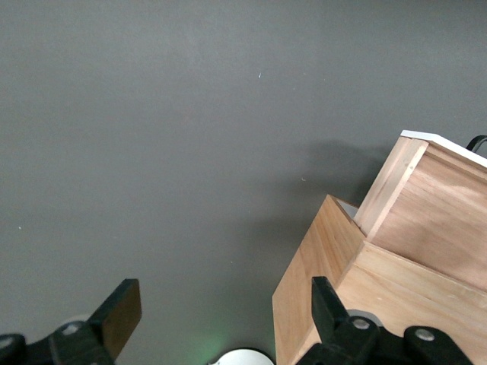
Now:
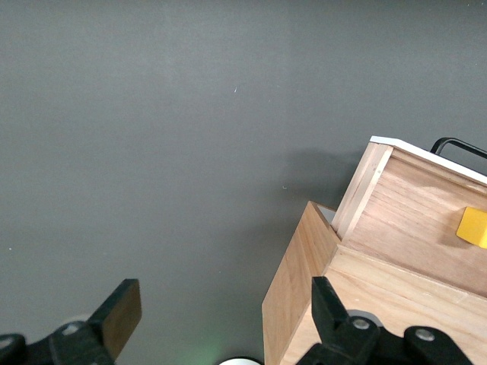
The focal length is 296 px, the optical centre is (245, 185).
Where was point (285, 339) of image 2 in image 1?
[301, 334]
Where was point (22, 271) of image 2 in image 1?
[30, 251]
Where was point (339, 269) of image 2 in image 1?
[364, 266]
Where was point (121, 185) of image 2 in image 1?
[135, 169]
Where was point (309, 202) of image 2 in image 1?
[328, 196]
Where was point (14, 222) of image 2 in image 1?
[24, 201]
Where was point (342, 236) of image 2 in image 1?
[367, 233]
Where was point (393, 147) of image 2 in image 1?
[429, 143]
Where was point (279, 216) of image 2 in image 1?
[296, 208]
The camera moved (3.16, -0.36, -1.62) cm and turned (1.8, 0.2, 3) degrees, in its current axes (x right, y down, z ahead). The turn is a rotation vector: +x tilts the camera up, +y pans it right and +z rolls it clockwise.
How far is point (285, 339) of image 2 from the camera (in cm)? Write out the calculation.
Match in image 1: (301, 334)
Lens distortion: small
Corrected for the turn = (301, 334) rotated by (-1.8, -0.2, -3) degrees = (309, 343)
Shift in x = 309 − 285 = 24 px
Pixels from centre = 309 − 245 = 64 px
Depth = (focal length × move right − pixels from centre × move ahead) ÷ shift = (296 × 3.16 − 64 × (-1.62)) ÷ 24 = (935.36 − (-103.68)) ÷ 24 = 1039.04 ÷ 24 = 43.3 cm
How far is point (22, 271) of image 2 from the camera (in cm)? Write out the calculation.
Match in image 1: (30, 251)
Lens distortion: small
Corrected for the turn = (30, 251) rotated by (-1.8, -0.2, -3) degrees = (31, 272)
Shift in x = 31 − 22 = 9 px, too small to triangulate
Depth by eye ≈ 64.3 cm
